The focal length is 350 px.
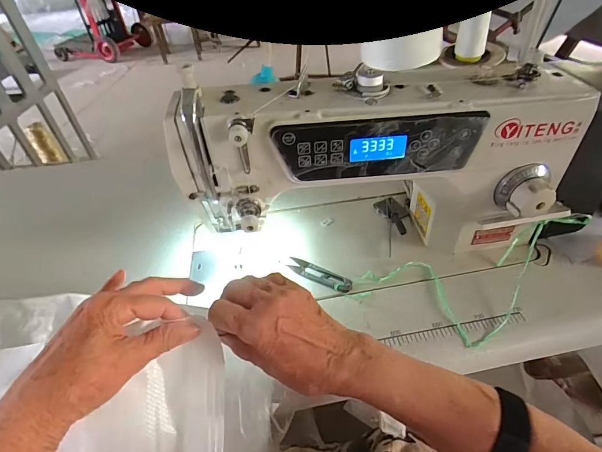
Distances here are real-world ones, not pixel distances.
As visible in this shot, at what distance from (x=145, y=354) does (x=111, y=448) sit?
8.7 centimetres

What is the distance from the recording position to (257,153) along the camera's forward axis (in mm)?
340

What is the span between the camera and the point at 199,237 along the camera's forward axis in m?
0.518

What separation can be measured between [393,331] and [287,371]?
0.522 feet

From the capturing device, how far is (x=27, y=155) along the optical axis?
155.4cm

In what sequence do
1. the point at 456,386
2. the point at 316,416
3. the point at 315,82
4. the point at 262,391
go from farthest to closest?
1. the point at 316,416
2. the point at 315,82
3. the point at 262,391
4. the point at 456,386

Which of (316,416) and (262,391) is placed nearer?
(262,391)

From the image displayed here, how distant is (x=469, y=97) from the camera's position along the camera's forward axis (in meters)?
0.326

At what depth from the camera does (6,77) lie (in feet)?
4.861

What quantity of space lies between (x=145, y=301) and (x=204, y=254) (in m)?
0.226

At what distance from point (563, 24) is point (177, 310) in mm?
2020

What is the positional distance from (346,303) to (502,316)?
177mm

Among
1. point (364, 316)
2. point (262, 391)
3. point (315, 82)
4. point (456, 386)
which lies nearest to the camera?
point (456, 386)

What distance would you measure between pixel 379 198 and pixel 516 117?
24.1 cm

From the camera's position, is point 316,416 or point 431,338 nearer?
point 431,338

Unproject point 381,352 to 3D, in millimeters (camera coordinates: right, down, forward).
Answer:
(67, 103, 283)

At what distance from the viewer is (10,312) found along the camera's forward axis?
1.394ft

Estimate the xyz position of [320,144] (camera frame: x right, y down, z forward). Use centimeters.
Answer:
(2.0, -7.7, 33.3)

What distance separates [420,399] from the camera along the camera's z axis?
0.860 ft

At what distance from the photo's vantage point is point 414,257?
450mm

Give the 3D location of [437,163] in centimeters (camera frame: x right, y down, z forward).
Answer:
(14.2, -6.4, 35.1)

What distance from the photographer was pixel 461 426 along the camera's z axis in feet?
0.819
